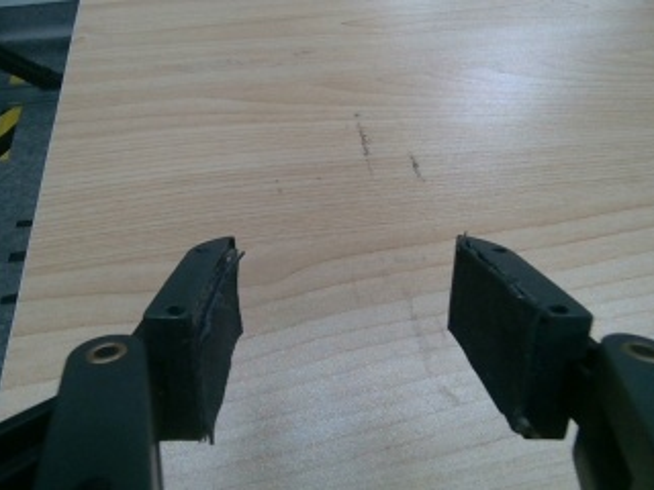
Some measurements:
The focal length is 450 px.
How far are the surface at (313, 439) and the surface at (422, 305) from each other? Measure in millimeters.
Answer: About 63 millimeters, straight-line.
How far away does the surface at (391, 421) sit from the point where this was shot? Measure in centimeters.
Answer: Depth: 15 centimeters.
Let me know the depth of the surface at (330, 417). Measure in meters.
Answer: Close to 0.15 meters.
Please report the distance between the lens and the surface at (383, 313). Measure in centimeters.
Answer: It's 17 centimeters away.
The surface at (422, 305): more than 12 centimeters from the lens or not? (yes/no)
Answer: Yes
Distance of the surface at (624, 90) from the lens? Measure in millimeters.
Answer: Close to 242 millimeters.
